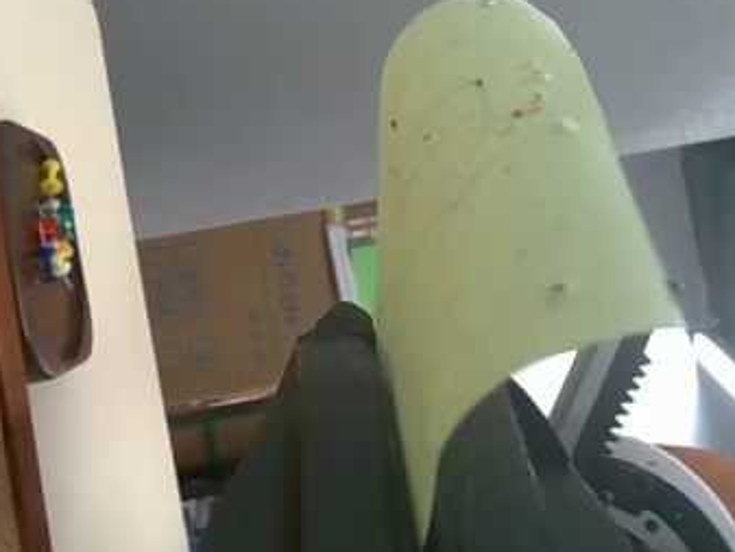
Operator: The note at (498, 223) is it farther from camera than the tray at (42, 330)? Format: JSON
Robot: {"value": false}
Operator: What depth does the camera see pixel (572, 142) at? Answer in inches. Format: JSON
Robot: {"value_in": 2.9}
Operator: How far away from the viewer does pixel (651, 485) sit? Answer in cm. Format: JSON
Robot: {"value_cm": 17.1}
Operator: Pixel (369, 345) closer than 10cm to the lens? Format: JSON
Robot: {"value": true}
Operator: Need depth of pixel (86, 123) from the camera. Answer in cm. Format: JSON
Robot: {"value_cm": 49.2}
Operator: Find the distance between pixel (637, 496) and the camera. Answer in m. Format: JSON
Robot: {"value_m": 0.171}
